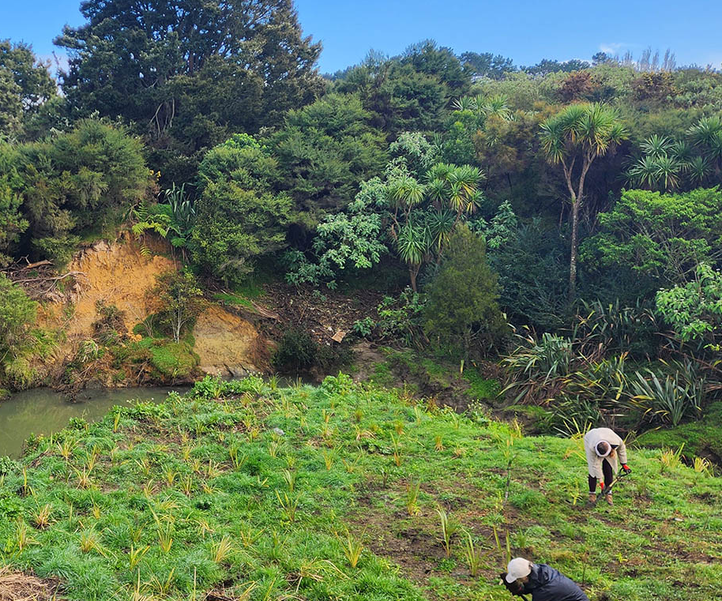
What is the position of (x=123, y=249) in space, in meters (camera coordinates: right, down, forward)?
(-7.57, -1.63, 19.29)

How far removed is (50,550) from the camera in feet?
20.4

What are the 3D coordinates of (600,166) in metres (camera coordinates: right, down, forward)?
(7.36, -4.12, 19.65)

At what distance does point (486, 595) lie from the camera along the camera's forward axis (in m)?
5.69

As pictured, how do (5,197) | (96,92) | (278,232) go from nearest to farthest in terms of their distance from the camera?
(5,197)
(278,232)
(96,92)

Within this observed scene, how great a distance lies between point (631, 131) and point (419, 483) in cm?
1458

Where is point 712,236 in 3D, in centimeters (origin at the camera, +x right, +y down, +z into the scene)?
(876, -158, 1606)

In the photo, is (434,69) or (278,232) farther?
(434,69)

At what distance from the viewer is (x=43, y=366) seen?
1587cm

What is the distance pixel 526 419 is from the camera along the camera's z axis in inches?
558

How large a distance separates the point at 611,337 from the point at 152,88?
19318 millimetres

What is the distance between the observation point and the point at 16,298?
49.4 ft

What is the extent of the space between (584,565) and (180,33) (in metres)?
25.9

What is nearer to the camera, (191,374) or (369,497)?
(369,497)

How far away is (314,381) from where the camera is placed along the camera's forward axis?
1770 cm

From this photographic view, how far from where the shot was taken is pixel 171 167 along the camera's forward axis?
2261 centimetres

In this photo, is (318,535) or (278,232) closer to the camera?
(318,535)

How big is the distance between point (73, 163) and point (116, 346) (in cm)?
575

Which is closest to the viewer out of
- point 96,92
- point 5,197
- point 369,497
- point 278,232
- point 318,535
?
point 318,535

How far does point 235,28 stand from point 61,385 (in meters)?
17.9

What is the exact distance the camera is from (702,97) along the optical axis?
69.8 feet

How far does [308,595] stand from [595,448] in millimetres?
4029

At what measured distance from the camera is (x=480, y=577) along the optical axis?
6035mm
